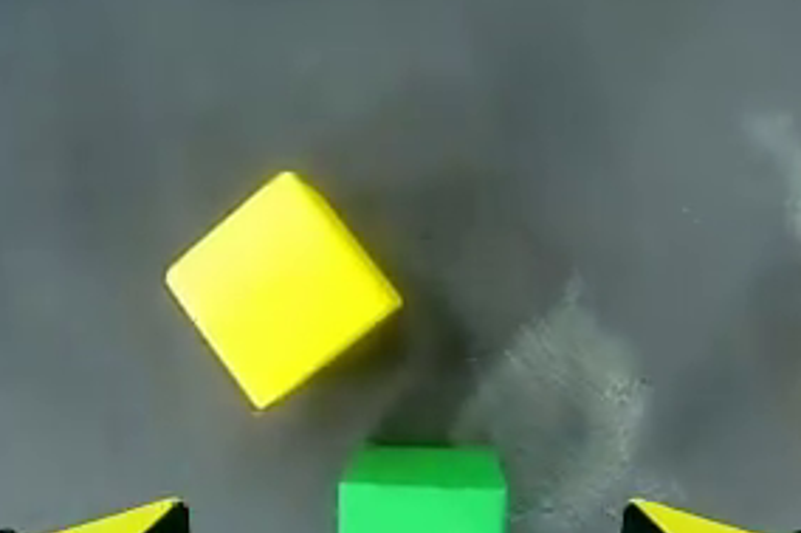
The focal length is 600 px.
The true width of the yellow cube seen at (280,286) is 30 mm.
